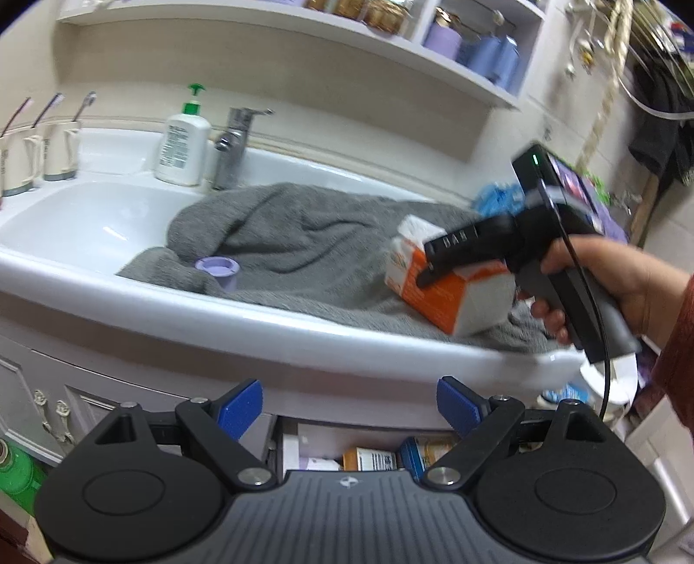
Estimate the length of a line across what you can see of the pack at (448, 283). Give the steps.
True span ≈ 15.9 cm
Opposite edges: (389, 250), (506, 317)
Span in pixels = √((506 - 389)² + (317 - 250)²) = 135 px
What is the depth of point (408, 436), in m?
0.420
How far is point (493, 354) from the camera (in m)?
0.277
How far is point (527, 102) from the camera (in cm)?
55.5
